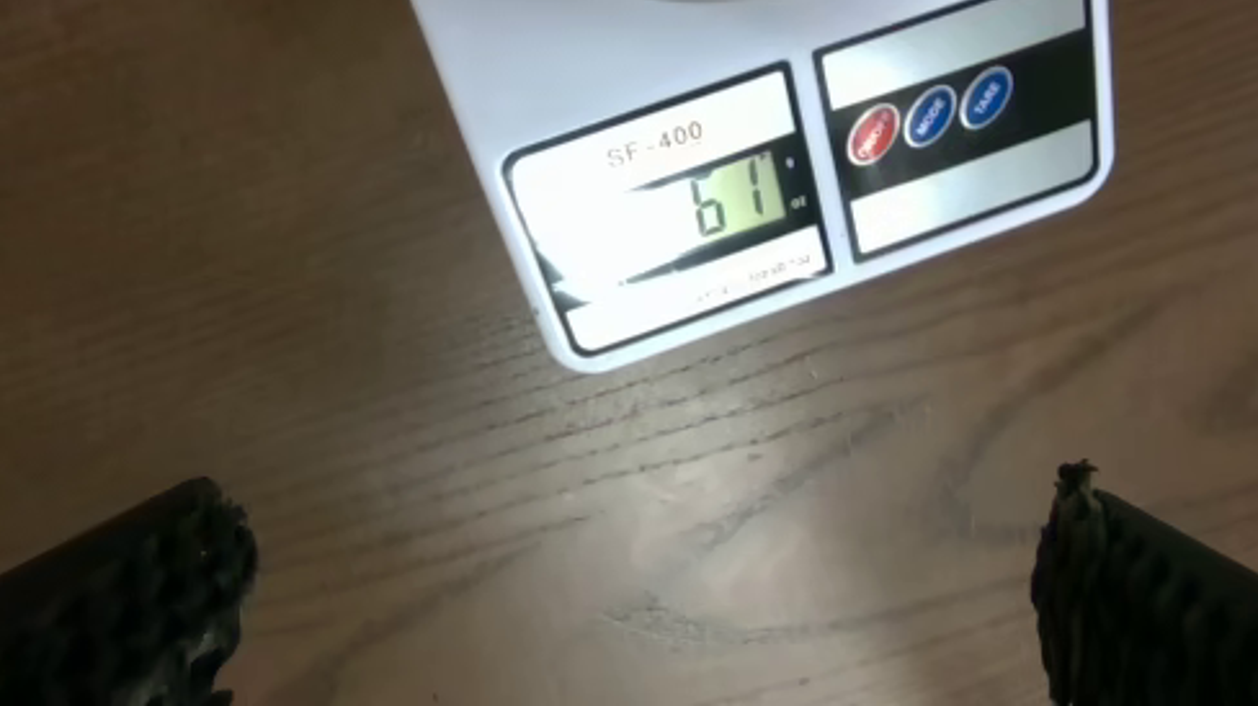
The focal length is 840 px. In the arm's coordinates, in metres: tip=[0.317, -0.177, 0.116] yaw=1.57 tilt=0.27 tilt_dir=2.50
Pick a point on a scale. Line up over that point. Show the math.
Scale: at (779, 114)
Spot straight below the gripper: (572, 279)
Offset right in the picture: about 0.047 m
Offset up in the picture: about 0.039 m
Picture right, in the arm's axes = (cos(yaw), sin(yaw)) = (cos(1.57), sin(1.57)) = (0.001, 1.000)
Picture up, in the arm's axes = (-sin(yaw), cos(yaw)) = (-1.000, 0.001)
Move = offset right * picture right + offset up * picture up = 0.047 * (0.001, 1.000) + 0.039 * (-1.000, 0.001) = (-0.039, 0.047) m
New position = tip + move = (0.317, -0.177) + (-0.039, 0.047) = (0.278, -0.130) m
Length of the move = sqrt((-0.039)^2 + 0.047^2) = 0.061 m
Lined up before the move (within 0.02 m)? 0.061 >= 0.02, so no
